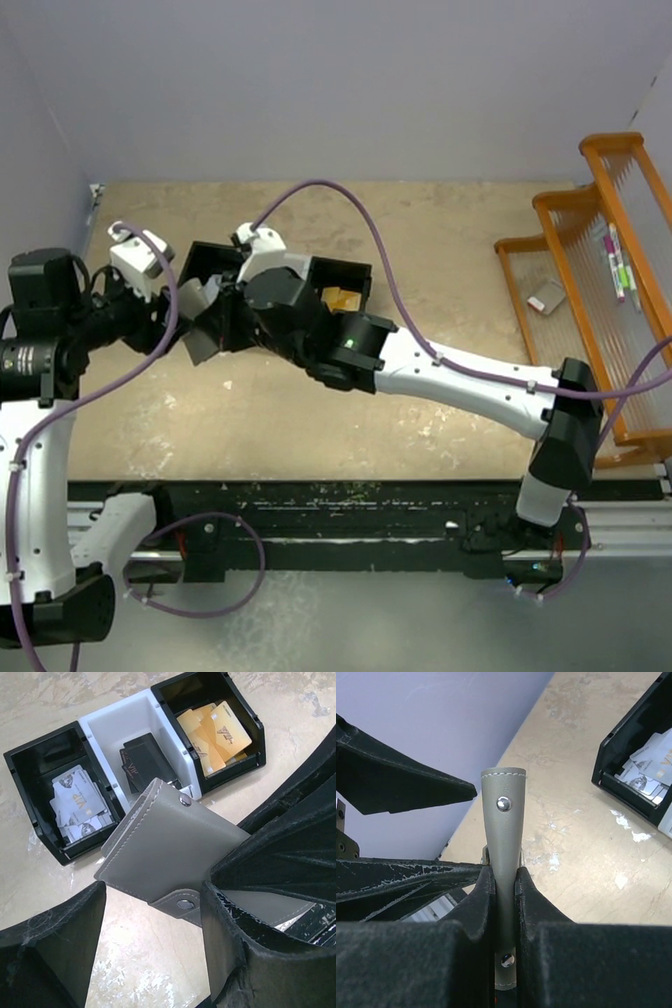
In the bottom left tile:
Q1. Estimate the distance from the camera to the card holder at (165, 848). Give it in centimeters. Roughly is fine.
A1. 13 centimetres

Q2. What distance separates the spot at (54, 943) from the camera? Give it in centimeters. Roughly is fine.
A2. 8 centimetres

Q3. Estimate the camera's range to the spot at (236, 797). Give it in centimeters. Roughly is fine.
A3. 46 centimetres

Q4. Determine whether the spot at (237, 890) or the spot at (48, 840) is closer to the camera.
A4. the spot at (237, 890)

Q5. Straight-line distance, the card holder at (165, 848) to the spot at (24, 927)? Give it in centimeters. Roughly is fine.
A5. 7 centimetres

